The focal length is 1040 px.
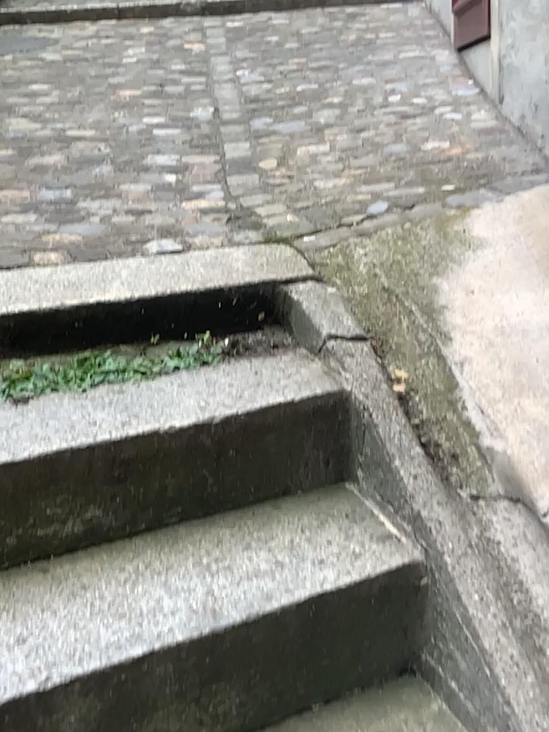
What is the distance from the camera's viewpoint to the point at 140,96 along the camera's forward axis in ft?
12.8

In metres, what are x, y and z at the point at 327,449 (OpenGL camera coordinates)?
(0.09, -0.14, -1.80)

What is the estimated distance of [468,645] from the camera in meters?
1.38

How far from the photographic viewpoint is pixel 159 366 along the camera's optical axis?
187 centimetres

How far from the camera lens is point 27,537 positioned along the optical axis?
1.54m

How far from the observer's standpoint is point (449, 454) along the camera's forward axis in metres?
1.72

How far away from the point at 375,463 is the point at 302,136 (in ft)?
5.73

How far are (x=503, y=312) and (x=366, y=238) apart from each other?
0.48m

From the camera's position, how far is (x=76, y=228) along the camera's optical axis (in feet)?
8.24

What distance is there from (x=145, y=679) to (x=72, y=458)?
0.38 metres

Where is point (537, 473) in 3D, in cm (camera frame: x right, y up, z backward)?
(40, -16, -159)

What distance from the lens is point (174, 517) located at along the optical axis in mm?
1649

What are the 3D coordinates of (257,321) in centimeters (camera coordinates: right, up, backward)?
(-3, 9, -211)

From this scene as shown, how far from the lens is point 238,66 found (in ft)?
14.1

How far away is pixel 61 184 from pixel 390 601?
1.78 metres

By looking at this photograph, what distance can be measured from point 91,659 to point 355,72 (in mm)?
3176

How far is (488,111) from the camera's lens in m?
3.33

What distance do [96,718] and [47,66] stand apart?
12.3ft
